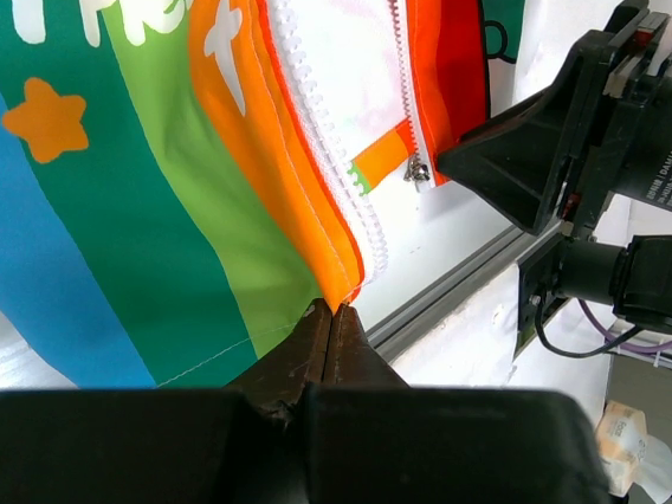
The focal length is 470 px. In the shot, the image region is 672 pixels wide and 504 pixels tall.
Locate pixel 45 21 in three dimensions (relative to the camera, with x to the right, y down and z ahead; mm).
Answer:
(-84, -66, 137)

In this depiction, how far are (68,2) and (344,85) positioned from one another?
131 mm

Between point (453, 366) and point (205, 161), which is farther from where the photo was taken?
point (453, 366)

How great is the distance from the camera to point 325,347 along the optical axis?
0.343 ft

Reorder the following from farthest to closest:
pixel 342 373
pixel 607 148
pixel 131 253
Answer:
pixel 607 148
pixel 131 253
pixel 342 373

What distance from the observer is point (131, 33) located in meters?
0.156

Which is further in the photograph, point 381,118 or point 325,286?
point 381,118

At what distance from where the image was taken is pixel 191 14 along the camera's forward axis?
0.166 m

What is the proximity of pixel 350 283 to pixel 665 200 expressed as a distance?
0.552ft

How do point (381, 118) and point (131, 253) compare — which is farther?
point (381, 118)

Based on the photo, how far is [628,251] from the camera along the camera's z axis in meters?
0.450

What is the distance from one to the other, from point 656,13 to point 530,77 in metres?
0.189

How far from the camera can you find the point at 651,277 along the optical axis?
413mm

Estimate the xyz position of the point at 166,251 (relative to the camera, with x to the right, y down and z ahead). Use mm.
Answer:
(-65, 0, 182)

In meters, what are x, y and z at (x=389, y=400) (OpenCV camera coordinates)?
(0.004, 0.011, 0.033)

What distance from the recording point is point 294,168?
0.139 metres

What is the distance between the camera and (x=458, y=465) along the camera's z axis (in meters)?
0.030

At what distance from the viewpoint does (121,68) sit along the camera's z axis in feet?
0.513

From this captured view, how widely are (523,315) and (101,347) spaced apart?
0.393 m

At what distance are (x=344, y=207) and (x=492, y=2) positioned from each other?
214 millimetres

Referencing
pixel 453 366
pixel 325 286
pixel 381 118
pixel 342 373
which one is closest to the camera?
pixel 342 373

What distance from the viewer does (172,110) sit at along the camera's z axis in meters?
0.171

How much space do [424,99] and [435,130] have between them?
2.1 cm
